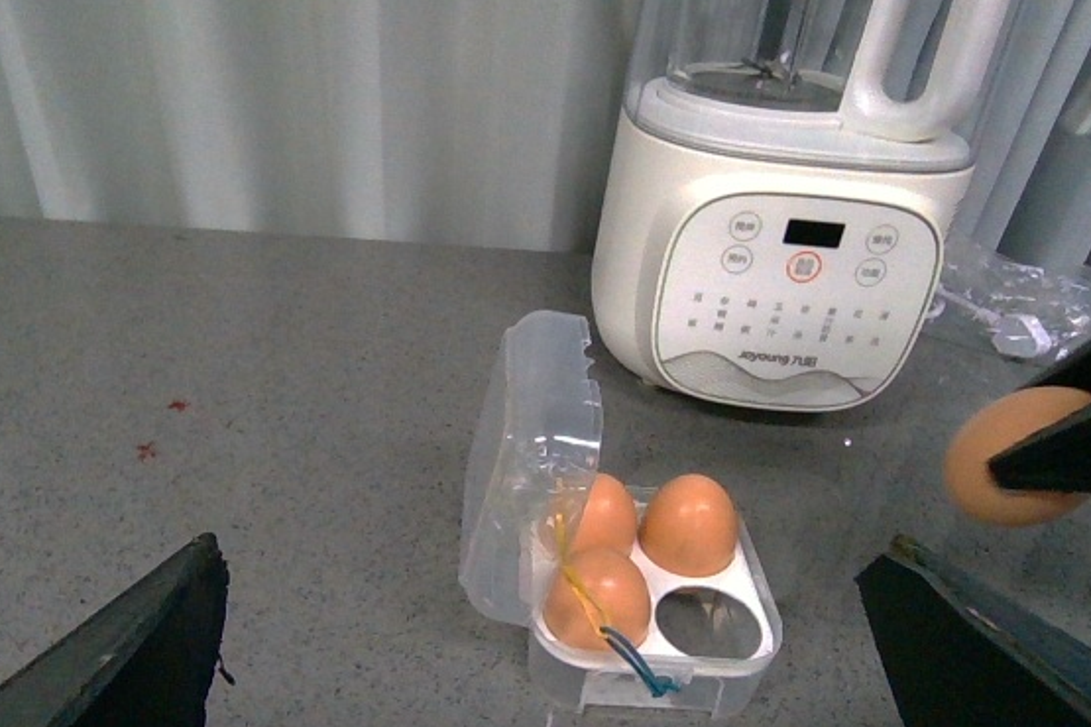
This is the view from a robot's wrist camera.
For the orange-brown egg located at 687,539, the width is 4 cm.
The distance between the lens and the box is 31 cm.
